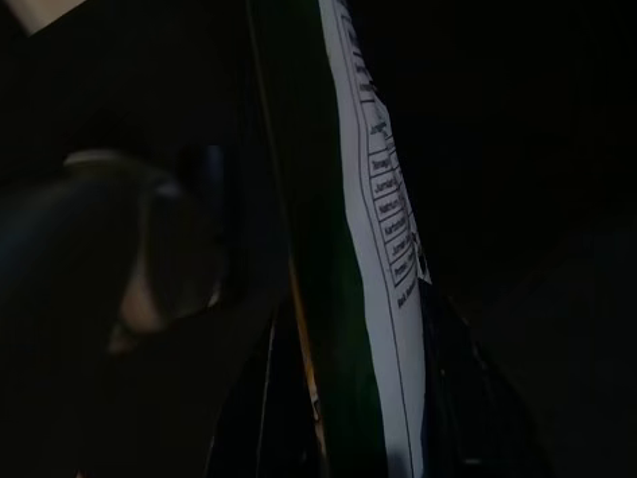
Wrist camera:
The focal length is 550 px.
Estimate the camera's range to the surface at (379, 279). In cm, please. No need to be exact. 7 centimetres
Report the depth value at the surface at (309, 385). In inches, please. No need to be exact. 3 inches
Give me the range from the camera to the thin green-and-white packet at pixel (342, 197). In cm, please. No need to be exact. 7 centimetres
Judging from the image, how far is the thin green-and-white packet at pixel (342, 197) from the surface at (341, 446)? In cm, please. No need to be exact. 3 centimetres
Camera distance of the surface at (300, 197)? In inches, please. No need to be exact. 3 inches
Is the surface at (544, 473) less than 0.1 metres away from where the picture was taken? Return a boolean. true
